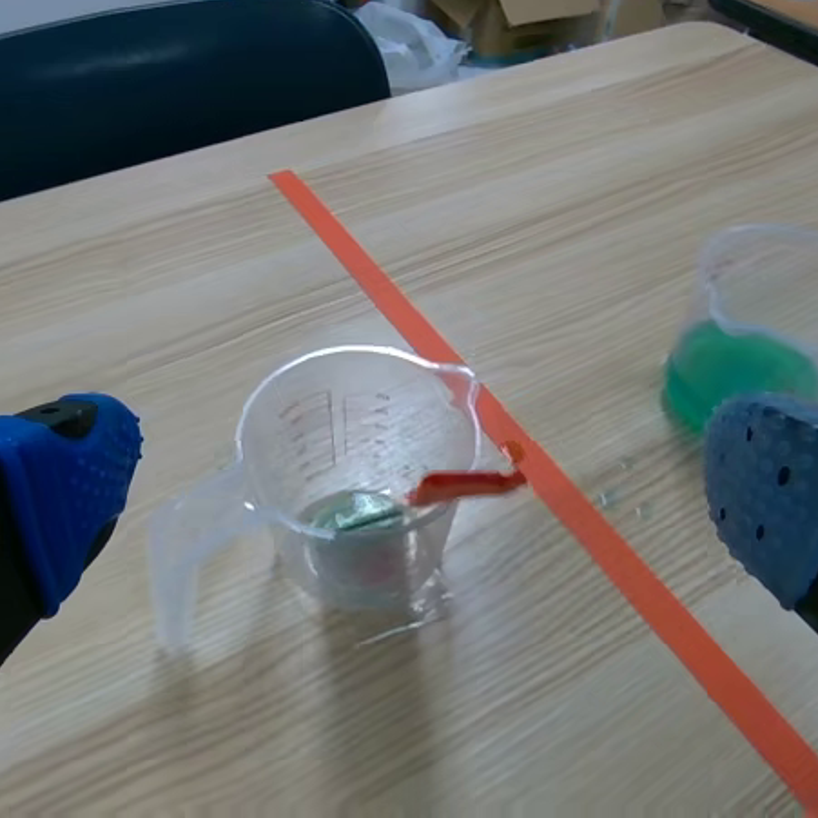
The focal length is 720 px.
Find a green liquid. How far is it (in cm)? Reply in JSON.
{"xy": [715, 365], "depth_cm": 34.7}
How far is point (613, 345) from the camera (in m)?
0.425
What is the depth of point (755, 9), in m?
0.763
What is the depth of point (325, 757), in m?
0.275
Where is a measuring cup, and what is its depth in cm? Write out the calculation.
Location: (349, 418)
Edge pixels: (291, 363), (334, 606)
Span in pixels = √((334 - 291)² + (606 - 363)²) = 247 px
Actual span ≈ 10.8 cm
Depth = focal length × actual span / span in pixels = 720 × 10.8 / 247 = 31.5 cm
